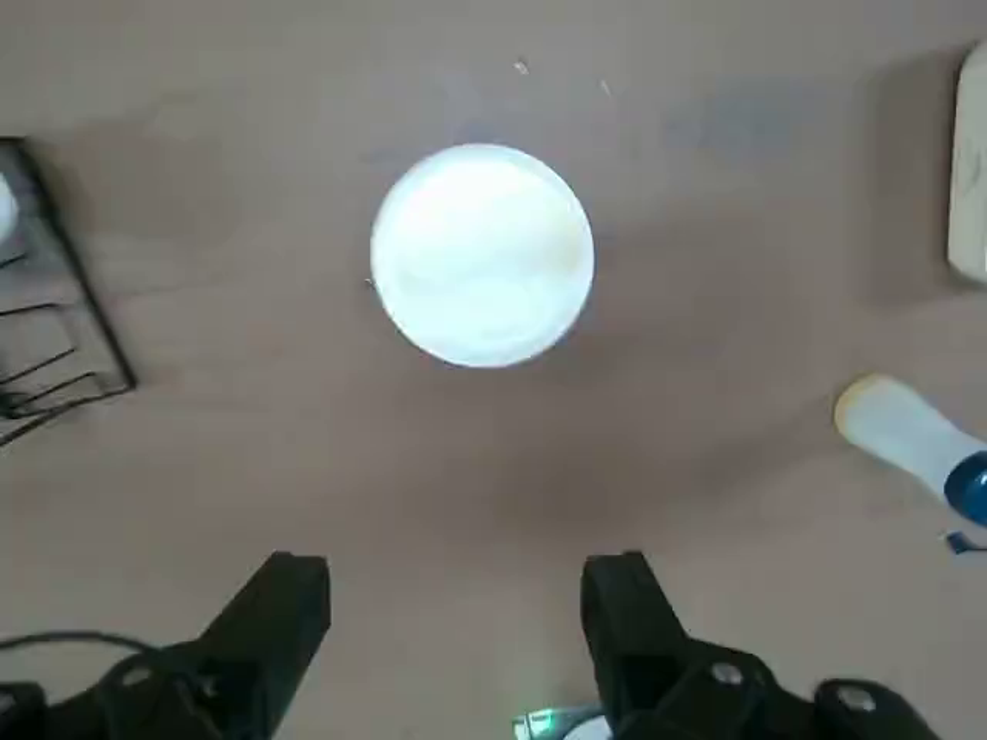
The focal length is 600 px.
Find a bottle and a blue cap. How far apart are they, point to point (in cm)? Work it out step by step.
Bottle: at (882, 417), depth ≈ 51.4 cm
Blue cap: at (964, 486), depth ≈ 41.2 cm
Offset in the image plane ≈ 4.2 cm
Depth offset = 51.4 - 41.2 = 10.2 cm
Straight-line distance = √(offset in the image plane² + depth offset²) = √(4.2² + 10.2²) = 11.0 cm
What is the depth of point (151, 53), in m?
0.465
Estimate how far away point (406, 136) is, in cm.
48.4
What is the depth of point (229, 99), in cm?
47.6
